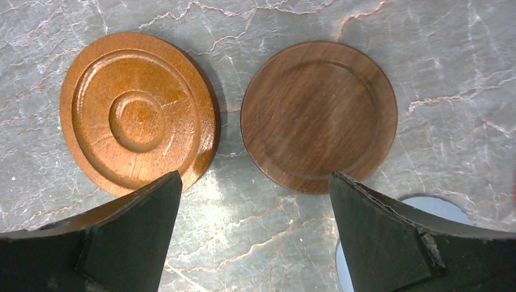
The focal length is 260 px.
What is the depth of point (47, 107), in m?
0.189
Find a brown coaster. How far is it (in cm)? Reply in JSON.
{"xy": [319, 117], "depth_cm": 15.3}
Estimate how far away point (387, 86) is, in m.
0.142
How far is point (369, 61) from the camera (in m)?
0.141
